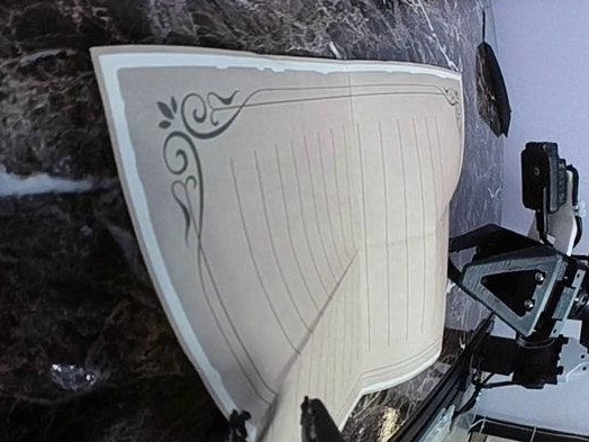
Behind pixel 103,418, at a greater camera distance, sits pixel 301,108, by fifty-eight millimetres.
Pixel 251,141 has a depth from the camera of one hundred twenty-four millimetres.
From the viewpoint of this photo, pixel 3,0 is fifty-eight millimetres away.
The z-distance from the camera to pixel 50,46 is seventy millimetres.
